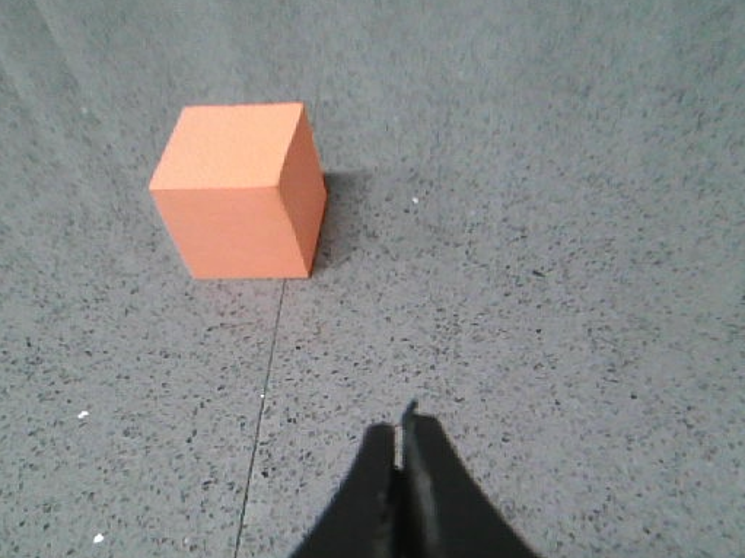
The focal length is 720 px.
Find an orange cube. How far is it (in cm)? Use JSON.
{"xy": [238, 191], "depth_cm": 31.4}
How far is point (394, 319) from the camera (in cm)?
33.3
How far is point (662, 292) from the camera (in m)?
0.33
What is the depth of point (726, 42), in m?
0.45
